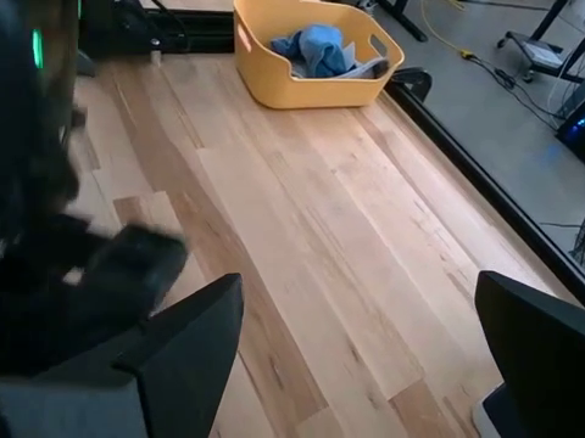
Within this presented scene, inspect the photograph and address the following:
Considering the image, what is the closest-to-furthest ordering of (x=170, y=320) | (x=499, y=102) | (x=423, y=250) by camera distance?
(x=170, y=320) < (x=423, y=250) < (x=499, y=102)

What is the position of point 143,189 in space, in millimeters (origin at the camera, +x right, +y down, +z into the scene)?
(-135, -27, 375)

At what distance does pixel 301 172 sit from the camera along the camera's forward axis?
44.1 cm

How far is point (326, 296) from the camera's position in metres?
0.348

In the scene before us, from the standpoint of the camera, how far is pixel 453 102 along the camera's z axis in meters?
2.481

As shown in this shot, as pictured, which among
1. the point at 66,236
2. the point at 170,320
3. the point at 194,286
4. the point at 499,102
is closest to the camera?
the point at 170,320

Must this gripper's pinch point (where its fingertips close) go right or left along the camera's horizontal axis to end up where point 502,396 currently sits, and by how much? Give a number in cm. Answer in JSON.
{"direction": "right", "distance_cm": 12.9}

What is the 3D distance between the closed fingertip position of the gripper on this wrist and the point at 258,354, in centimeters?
21.6

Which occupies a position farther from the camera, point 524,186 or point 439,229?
point 524,186

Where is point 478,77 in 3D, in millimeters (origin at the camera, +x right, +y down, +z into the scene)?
(1398, -1068, 2842)

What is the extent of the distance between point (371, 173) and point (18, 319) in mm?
370

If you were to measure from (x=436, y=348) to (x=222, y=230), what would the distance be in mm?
220

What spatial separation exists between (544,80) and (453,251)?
3510 millimetres

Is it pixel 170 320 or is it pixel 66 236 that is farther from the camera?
pixel 66 236

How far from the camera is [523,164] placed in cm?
223.4

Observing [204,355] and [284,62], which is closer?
[204,355]

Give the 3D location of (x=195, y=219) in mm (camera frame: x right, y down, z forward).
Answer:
(-87, 1, 367)

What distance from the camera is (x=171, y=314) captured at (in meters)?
0.081

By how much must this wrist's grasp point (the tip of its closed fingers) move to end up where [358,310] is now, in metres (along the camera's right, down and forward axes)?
(0.038, 0.063, 0.238)

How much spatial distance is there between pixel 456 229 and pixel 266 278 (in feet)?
0.781

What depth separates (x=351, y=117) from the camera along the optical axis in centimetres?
53.2

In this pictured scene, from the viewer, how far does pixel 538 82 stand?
3.081m

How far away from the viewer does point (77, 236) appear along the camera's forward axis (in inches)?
7.76

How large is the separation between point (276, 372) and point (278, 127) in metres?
0.292

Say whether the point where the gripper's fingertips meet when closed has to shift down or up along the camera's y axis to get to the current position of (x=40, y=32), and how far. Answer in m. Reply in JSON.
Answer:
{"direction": "up", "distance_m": 0.076}

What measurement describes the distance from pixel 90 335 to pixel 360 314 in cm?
22.1

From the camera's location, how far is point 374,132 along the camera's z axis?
526 mm
